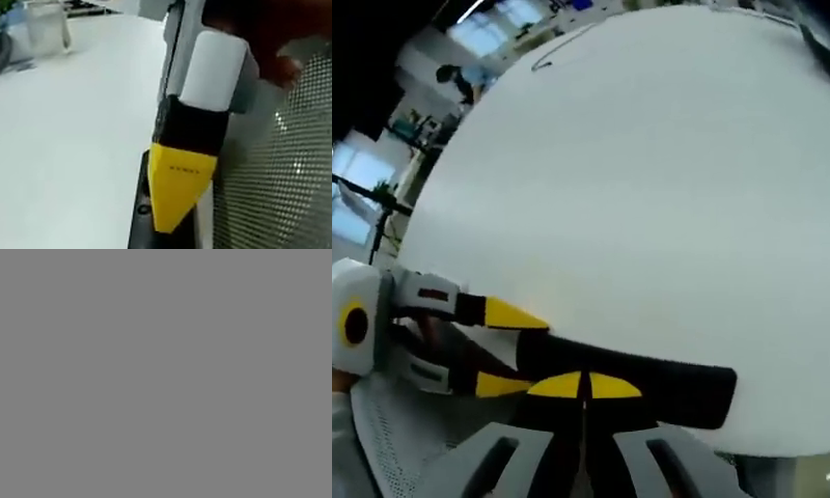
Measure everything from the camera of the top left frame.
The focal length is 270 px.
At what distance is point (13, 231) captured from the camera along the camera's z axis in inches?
6.06

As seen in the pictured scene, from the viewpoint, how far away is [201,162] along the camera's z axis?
0.113 meters

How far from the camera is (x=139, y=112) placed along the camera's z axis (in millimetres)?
303

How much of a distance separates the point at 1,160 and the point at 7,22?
45.1cm

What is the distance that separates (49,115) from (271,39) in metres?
0.262

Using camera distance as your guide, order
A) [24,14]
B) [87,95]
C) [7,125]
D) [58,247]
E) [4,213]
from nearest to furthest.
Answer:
[58,247]
[4,213]
[7,125]
[87,95]
[24,14]

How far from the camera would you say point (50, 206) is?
0.176 meters

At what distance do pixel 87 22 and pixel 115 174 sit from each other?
3.654 ft

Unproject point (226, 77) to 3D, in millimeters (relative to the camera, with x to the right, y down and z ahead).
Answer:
(22, -18, 99)

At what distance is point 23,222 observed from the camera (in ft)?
0.529

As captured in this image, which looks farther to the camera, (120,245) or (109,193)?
(109,193)

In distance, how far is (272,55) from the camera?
0.144 metres

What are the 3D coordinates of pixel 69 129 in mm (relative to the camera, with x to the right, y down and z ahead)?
(-102, 3, 274)

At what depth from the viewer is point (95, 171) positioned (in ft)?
0.695

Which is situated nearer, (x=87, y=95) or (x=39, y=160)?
(x=39, y=160)

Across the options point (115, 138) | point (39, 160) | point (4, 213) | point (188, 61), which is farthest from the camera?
point (115, 138)

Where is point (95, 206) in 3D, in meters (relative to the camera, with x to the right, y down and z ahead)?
(-0.050, 0.056, 0.178)

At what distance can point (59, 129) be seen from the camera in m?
0.275

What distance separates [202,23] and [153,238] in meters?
0.103

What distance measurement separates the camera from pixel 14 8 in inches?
20.31

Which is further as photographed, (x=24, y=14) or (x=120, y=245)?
(x=24, y=14)

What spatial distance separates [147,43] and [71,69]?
22.0 cm

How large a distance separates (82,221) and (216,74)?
0.129m
